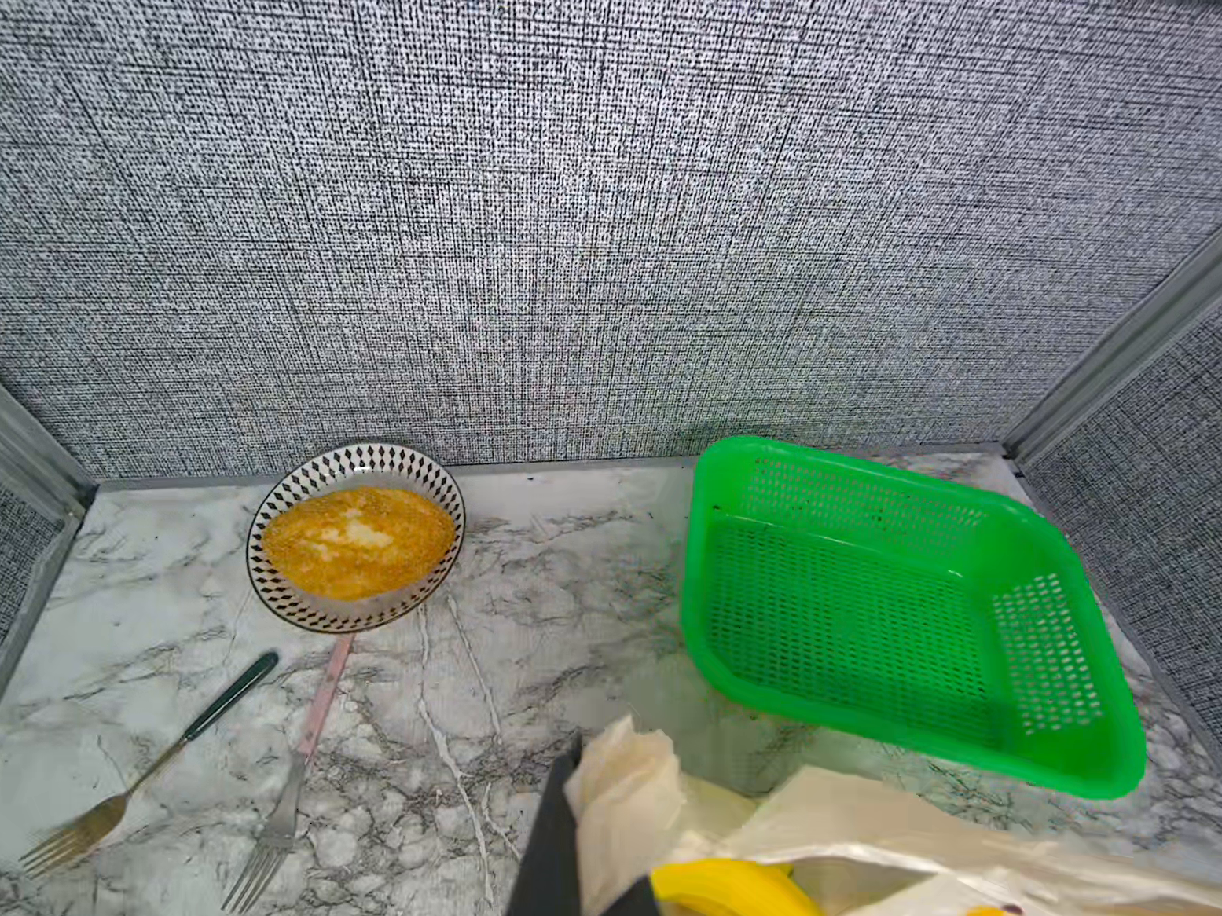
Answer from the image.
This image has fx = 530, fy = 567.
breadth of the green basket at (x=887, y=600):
369mm
